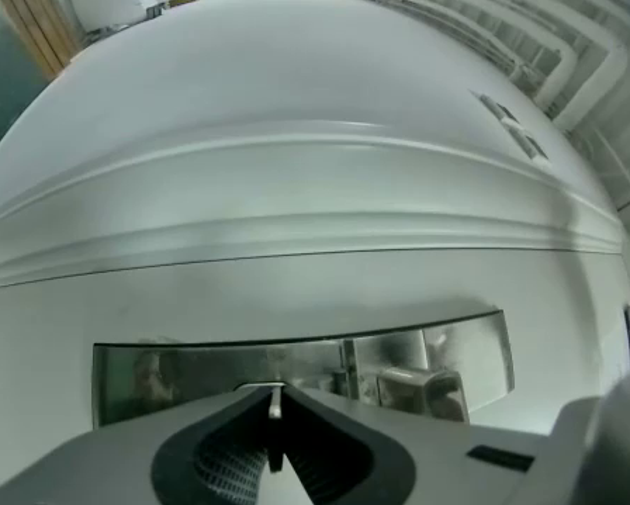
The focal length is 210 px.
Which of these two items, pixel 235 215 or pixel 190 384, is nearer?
pixel 190 384

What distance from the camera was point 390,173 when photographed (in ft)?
0.58

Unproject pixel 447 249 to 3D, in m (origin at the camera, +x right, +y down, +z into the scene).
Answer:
(0.117, -0.005, 0.181)

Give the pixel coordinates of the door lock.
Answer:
(445,393)

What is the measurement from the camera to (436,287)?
16.0 cm

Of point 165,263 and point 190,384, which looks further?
point 165,263

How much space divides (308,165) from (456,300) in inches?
6.16

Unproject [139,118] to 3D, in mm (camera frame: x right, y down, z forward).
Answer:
(-211, -184, 198)

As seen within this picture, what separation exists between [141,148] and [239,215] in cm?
13.3

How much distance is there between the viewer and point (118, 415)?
75 millimetres

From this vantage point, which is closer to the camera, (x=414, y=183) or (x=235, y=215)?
(x=235, y=215)

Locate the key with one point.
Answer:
(273, 407)

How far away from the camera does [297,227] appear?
156mm

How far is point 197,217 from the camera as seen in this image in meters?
0.14

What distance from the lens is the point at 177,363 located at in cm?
10.0

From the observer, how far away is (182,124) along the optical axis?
0.20 m

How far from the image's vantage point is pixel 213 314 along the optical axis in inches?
4.81

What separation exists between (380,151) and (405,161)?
24 millimetres

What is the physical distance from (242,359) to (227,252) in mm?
74
